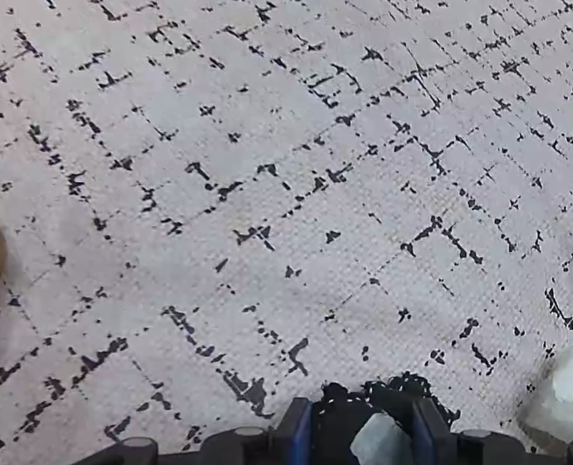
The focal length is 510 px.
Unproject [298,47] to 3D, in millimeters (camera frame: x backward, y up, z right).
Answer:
(-243, 92, 4)

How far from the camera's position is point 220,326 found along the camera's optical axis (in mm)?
178

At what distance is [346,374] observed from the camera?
6.96 inches

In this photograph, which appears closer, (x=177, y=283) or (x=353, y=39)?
(x=177, y=283)

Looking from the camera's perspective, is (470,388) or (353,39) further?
(353,39)

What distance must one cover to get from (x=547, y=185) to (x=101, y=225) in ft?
0.70

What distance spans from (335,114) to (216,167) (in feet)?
0.20

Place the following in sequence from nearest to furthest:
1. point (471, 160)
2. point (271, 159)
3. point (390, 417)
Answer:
point (390, 417) < point (271, 159) < point (471, 160)

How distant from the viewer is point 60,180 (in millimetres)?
190

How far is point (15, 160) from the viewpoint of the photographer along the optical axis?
191 millimetres

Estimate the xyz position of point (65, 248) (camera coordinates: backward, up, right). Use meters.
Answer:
(-0.180, -0.004, -0.083)

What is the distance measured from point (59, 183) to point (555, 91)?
0.29m

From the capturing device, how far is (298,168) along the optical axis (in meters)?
0.21

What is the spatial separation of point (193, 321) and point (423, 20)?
0.22m

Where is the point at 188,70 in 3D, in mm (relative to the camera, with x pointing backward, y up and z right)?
(-225, 75, -46)

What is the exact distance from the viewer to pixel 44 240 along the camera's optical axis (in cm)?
17.9

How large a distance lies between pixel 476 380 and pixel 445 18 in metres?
0.22

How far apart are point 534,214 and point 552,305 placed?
0.05 meters

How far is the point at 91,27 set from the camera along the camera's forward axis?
0.23 m

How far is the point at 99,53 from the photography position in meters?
0.22

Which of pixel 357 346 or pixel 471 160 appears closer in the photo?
pixel 357 346

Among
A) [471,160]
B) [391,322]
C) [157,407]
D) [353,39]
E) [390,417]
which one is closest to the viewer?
[390,417]

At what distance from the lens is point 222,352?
0.17 m
